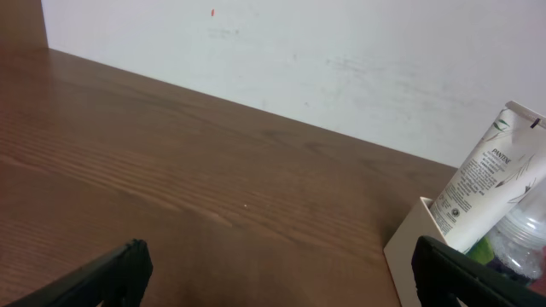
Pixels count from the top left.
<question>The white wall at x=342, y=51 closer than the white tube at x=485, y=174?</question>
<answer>no</answer>
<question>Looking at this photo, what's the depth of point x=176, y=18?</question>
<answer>55.9 centimetres or so.</answer>
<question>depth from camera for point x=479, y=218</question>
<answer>I'd say 25.0 centimetres.</answer>
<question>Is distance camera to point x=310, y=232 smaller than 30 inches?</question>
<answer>yes</answer>
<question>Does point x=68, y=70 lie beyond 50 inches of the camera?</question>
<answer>no</answer>
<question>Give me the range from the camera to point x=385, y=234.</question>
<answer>It's about 38.2 centimetres away.</answer>
